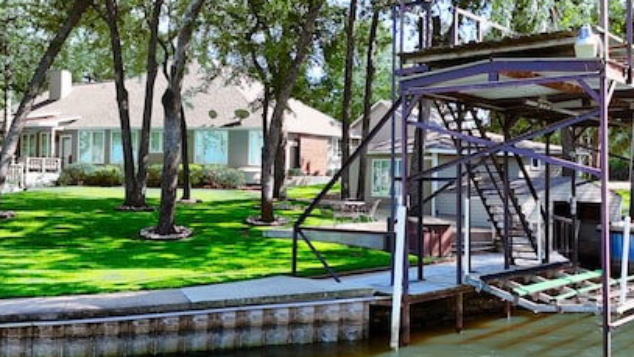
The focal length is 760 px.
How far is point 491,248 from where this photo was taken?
687 inches

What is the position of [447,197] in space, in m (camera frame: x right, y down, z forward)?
(4.15, 0.59, 24.07)

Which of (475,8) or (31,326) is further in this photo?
(475,8)

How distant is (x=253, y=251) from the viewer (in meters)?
16.6

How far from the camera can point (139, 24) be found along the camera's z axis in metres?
28.7

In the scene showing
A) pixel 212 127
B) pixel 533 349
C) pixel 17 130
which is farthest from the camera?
pixel 212 127

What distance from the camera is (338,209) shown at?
919 inches

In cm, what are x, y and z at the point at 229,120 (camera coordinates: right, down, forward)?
(-432, -286, 3782)

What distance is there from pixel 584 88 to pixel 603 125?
626 millimetres

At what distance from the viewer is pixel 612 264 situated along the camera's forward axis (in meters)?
19.3

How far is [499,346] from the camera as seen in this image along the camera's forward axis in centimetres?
1136

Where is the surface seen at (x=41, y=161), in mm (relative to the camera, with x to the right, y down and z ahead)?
(-13198, -829, 36753)

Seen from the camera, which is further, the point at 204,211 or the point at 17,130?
the point at 204,211

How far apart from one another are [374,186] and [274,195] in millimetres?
4286

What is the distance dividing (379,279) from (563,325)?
325 centimetres

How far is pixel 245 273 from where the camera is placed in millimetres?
13630

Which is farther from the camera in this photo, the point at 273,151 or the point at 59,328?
the point at 273,151

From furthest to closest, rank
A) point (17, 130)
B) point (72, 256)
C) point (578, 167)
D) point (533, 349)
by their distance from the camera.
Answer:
point (17, 130)
point (72, 256)
point (533, 349)
point (578, 167)

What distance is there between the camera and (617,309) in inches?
372

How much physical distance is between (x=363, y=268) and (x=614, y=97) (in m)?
5.25

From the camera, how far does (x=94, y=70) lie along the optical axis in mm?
59961

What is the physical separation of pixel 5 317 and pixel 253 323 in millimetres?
3205

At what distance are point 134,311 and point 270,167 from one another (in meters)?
11.2
